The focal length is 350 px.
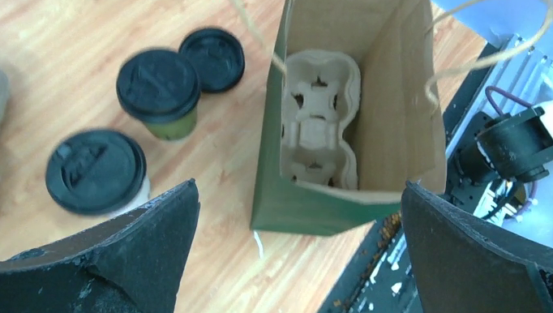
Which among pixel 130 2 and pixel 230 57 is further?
pixel 130 2

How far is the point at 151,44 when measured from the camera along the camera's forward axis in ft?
1.755

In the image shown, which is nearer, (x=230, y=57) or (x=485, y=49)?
(x=230, y=57)

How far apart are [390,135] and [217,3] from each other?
1.301 feet

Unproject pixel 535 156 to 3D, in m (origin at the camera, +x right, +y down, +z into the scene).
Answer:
(0.308, 0.001, 0.391)

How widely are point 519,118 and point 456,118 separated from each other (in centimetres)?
18.0

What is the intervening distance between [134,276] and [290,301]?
0.383 metres

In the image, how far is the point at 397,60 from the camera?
32.1cm

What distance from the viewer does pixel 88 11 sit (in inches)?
21.20

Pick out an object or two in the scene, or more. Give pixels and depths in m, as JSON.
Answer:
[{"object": "green cup", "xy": [159, 90], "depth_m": 0.385}, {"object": "pulp carrier", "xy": [318, 117], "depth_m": 0.451}, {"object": "open bag", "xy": [383, 71], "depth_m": 0.353}, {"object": "white cup", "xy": [96, 173], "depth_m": 0.350}]

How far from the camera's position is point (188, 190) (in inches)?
5.42

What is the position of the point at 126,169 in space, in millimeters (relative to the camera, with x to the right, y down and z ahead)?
(-146, 12, 354)

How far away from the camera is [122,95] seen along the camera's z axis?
0.374 meters

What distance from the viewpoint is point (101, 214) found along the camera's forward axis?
348 mm

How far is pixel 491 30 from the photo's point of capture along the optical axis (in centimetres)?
66.3

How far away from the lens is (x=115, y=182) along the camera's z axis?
34.9 centimetres

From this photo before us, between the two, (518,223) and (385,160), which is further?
(518,223)

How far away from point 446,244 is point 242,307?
1.246 feet
